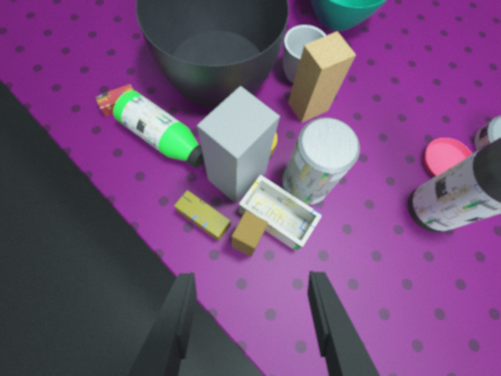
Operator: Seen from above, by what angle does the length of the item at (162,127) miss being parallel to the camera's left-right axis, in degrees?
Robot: 36°
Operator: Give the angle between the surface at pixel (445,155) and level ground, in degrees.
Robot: 0°
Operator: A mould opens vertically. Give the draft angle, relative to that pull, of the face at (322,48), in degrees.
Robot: 90°
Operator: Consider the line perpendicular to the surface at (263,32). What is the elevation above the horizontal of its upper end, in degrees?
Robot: 15°
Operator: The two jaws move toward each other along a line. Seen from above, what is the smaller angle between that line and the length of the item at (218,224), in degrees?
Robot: 36°
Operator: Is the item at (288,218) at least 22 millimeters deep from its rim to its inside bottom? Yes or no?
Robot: yes
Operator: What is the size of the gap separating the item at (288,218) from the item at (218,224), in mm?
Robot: 22 millimeters
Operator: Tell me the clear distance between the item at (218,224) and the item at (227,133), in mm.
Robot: 29 millimeters
